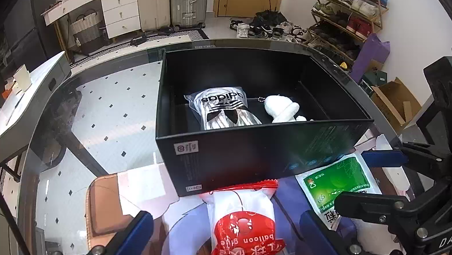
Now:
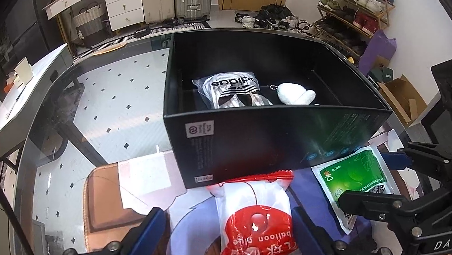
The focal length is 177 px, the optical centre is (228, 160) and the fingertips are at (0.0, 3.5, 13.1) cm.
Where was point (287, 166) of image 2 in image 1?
[271, 175]
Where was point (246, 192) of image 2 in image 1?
[233, 199]
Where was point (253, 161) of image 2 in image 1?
[239, 172]
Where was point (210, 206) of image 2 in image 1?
[201, 212]
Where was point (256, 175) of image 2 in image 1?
[243, 184]
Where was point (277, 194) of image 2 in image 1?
[262, 201]
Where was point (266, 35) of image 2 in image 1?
[255, 51]
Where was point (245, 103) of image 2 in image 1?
[232, 118]
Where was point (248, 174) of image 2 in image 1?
[235, 183]
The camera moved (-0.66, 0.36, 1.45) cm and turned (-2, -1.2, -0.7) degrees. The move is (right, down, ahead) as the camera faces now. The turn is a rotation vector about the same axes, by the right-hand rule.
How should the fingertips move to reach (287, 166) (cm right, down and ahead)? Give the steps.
Same point in image 1: (271, 175)
Lens distortion: too large to triangulate
Depth: about 13.8 cm
Right of the camera: about 4.8 cm
Down from the camera: about 0.5 cm
From the fingertips = (right, down, depth) - fingertips = (4.8, 0.5, 13.8) - (0.0, 3.5, 13.1) = (4.8, -3.0, 0.7) cm
Between the fingers? no
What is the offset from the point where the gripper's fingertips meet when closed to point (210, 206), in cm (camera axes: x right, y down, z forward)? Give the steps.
Same point in image 1: (201, 212)
Lens distortion: small
Without the rotation = (201, 212) rotated by (2, 1.2, 0.7) degrees = (204, 205)
Parallax in x = 204 - 210 = -6 px, too small to triangulate
Depth: about 12.8 cm
Right of the camera = (x - centre x) * depth / focal length = (210 - 228) * 12.8 / 177 = -1.3 cm
Down from the camera = (y - centre y) * depth / focal length = (206 - 160) * 12.8 / 177 = 3.3 cm
From the fingertips = (right, down, depth) - fingertips = (-1.3, 3.3, 12.8) - (0.0, 3.5, 13.1) = (-1.3, -0.2, -0.3) cm
Between the fingers? yes
